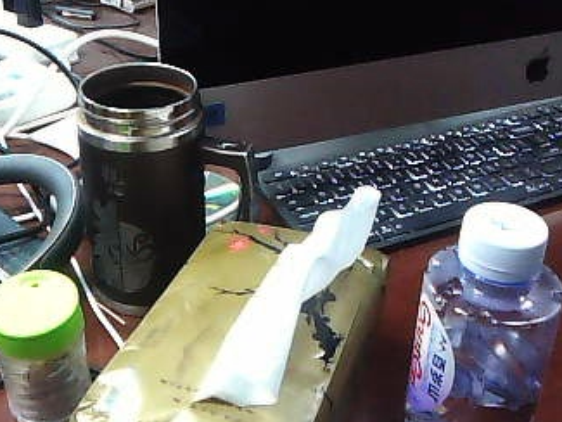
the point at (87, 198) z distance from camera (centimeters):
51
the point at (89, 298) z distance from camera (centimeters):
54
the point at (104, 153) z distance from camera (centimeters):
47
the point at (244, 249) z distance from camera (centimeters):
45
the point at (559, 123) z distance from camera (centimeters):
76
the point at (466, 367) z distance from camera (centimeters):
33
